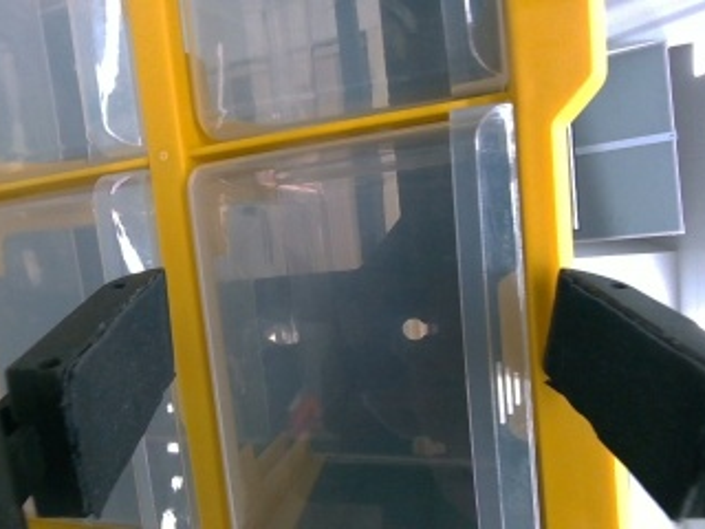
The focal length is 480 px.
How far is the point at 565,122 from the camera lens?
0.338ft

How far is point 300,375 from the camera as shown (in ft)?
0.439

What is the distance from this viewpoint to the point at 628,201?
1.740 metres

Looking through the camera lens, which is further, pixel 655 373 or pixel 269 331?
pixel 269 331

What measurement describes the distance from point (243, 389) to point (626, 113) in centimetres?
194.0

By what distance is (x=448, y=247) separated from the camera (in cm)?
11.8

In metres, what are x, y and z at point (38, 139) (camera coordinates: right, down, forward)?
(-0.101, -0.040, 0.146)

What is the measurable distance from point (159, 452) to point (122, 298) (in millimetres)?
74

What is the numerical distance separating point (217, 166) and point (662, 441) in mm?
111

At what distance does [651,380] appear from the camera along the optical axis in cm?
6.9

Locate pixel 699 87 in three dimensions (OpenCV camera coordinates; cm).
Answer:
(141.2, -72.6, 205.1)

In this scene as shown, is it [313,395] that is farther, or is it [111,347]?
[313,395]

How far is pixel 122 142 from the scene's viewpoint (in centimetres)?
13.4

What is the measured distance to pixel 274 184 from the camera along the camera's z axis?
0.126m

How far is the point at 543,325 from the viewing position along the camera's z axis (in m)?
0.095

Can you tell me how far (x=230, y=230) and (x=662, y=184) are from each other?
1946 millimetres

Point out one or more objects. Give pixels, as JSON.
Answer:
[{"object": "clear drawer", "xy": [353, 331]}]

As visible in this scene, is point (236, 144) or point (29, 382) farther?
point (236, 144)
